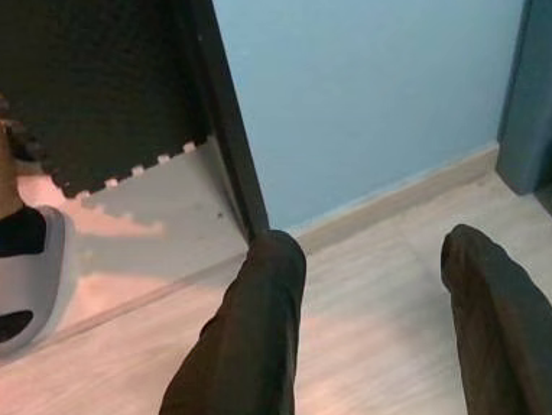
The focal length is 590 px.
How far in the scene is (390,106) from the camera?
2.550 ft

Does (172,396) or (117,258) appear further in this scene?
(117,258)

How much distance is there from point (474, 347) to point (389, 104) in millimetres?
722

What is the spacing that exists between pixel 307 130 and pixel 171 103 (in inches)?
10.62

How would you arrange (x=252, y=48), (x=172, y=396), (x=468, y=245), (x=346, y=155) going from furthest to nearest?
(x=346, y=155)
(x=252, y=48)
(x=468, y=245)
(x=172, y=396)

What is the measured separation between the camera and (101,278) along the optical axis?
37.92 inches

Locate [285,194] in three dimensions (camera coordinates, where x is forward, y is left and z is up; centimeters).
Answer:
(83.2, -1.4, 1.9)

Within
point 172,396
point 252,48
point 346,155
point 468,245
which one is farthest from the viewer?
point 346,155

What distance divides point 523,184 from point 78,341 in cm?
72.0

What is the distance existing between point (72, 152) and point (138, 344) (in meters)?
0.31

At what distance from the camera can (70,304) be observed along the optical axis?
0.94 meters

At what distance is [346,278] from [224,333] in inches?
33.34

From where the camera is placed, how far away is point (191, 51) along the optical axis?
2.148 ft

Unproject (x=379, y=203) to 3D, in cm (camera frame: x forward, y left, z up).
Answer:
(91.8, -16.2, 0.7)

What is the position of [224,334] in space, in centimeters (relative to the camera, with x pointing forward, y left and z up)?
(7.5, 0.6, -1.6)

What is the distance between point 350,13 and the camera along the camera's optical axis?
643 mm

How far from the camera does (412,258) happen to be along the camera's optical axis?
2.997 feet

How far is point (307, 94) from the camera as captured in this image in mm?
713

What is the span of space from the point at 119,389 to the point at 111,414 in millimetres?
33

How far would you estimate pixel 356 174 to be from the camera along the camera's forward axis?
0.86m

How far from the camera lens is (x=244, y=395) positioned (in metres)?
0.07

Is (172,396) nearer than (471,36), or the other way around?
(172,396)

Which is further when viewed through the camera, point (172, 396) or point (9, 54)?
point (9, 54)
